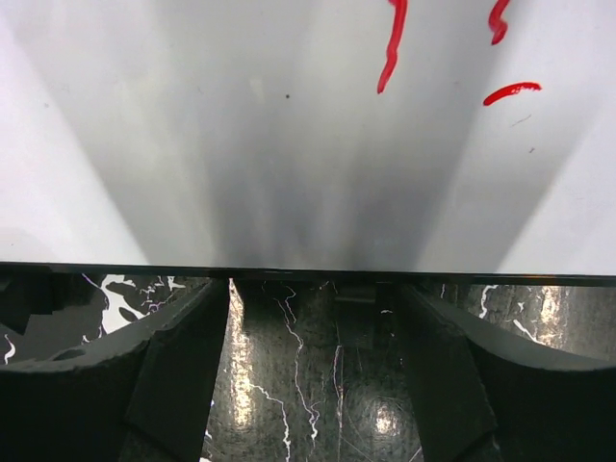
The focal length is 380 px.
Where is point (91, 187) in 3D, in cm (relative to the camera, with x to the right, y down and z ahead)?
(-7.5, -1.6, 12.7)

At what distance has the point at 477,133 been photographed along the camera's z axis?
111 mm

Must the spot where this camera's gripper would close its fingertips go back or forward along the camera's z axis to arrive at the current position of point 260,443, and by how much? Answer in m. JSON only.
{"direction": "forward", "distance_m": 0.021}

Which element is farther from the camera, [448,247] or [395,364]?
[395,364]

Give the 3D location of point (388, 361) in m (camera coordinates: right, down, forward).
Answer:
(0.032, 0.053, 0.158)

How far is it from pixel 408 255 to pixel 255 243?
0.175 feet

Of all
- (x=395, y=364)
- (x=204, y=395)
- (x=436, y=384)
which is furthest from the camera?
(x=395, y=364)

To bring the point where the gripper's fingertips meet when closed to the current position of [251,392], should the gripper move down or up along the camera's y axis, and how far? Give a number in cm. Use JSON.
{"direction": "down", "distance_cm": 5.1}

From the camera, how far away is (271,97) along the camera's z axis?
0.112 m

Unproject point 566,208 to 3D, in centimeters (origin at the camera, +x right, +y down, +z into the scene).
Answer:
(8.1, -0.8, 11.8)

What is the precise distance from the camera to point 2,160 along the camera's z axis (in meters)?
0.126

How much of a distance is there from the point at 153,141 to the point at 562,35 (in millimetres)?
123

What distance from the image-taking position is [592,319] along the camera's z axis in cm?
14.6

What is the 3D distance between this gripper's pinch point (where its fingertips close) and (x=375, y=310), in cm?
3.1

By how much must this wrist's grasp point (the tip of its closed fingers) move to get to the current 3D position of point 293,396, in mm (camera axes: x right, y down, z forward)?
(-6, 51, 16)

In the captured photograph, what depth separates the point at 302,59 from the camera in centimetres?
10.8

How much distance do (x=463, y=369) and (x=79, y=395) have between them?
0.072m

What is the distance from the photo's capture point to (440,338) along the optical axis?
9.5 cm

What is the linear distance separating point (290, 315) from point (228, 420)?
0.193 ft

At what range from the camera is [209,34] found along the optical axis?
10.8cm

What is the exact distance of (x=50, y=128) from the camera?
0.395ft

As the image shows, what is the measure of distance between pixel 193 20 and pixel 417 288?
4.24 inches

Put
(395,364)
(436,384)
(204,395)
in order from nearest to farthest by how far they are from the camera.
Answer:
(436,384)
(204,395)
(395,364)

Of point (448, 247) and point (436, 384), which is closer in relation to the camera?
point (436, 384)

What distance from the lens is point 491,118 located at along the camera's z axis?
0.359ft

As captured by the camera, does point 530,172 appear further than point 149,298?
No

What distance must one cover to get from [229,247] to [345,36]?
0.254ft
